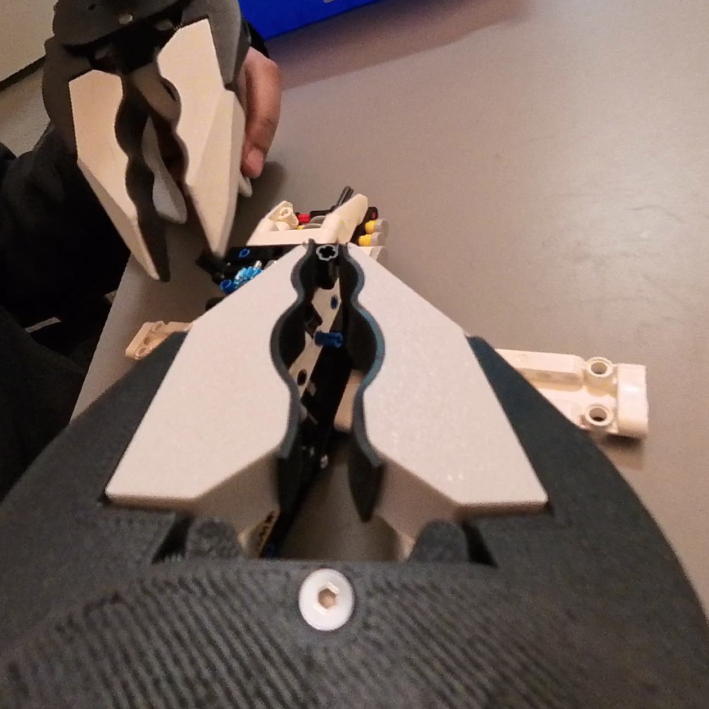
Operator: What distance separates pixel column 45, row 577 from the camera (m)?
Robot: About 0.058 meters
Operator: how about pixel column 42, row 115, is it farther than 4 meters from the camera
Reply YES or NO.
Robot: NO
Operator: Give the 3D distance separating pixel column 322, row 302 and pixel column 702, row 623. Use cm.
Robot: About 12.0 centimeters
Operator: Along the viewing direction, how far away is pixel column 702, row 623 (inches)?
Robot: About 2.4 inches
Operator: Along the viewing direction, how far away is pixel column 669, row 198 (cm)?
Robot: About 17.2 centimeters
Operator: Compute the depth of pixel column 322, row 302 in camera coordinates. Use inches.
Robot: About 6.1 inches
